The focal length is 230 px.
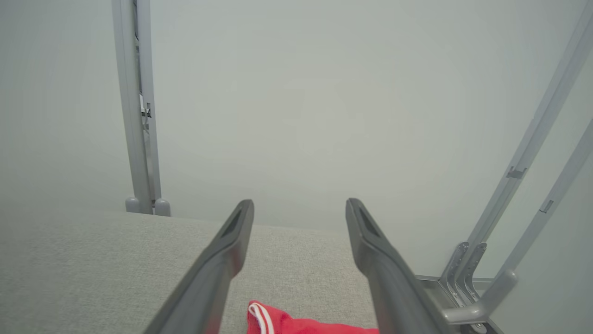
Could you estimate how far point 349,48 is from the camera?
0.508m

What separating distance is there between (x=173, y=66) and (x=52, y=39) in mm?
262

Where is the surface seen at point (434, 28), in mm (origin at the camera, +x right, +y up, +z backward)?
(304, 344, -490)

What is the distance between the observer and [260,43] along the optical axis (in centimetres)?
50.0

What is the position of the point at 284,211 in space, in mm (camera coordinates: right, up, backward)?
(-35, -78, -670)

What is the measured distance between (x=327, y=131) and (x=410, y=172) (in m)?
0.261

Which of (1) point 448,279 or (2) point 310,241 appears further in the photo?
(1) point 448,279

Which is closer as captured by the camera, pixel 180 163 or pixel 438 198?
pixel 180 163

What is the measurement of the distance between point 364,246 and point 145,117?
0.644 m

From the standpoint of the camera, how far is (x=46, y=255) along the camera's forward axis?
24.4 centimetres

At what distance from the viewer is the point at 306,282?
0.289 metres

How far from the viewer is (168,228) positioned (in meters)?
0.343

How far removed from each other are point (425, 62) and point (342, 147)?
26.6 cm

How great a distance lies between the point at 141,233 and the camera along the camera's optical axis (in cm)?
31.6

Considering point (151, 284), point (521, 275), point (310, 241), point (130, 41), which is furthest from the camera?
point (521, 275)

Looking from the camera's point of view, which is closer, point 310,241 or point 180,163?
point 310,241

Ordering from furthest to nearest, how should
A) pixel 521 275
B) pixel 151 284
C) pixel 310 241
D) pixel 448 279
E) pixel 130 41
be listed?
pixel 448 279, pixel 521 275, pixel 130 41, pixel 310 241, pixel 151 284

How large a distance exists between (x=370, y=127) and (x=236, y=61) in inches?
13.98

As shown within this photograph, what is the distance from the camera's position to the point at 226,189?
0.636m

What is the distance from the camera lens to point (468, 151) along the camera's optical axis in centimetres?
60.3

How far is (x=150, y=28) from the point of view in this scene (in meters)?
0.480

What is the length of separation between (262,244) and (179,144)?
39.4 cm

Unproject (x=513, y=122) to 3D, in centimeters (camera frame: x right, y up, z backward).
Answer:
(55.9, 16.1, -57.0)
